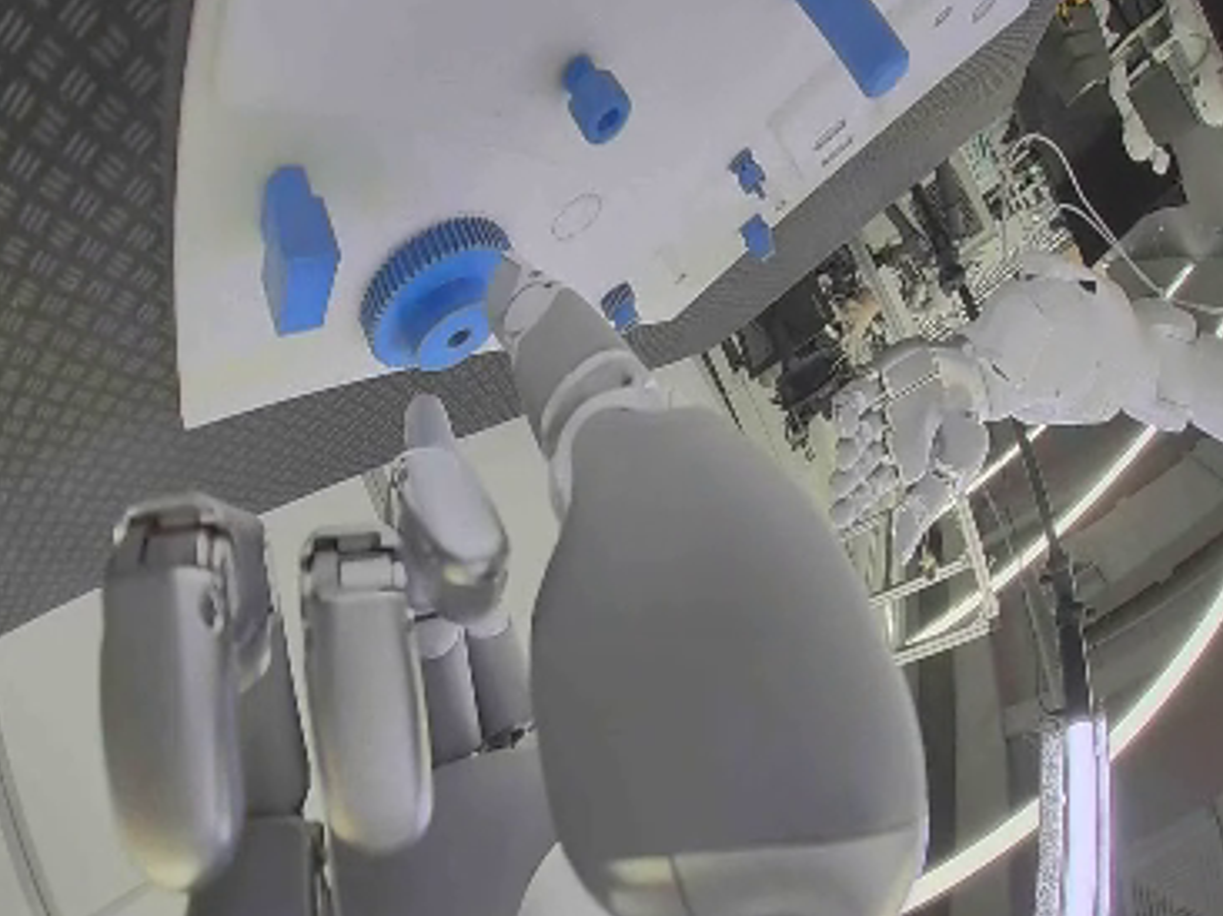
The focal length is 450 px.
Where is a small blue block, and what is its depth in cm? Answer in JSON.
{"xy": [299, 242], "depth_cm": 8.2}
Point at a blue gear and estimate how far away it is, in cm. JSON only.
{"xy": [426, 302], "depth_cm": 14.4}
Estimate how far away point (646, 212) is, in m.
0.212
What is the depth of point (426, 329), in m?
0.147
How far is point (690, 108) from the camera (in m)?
0.148
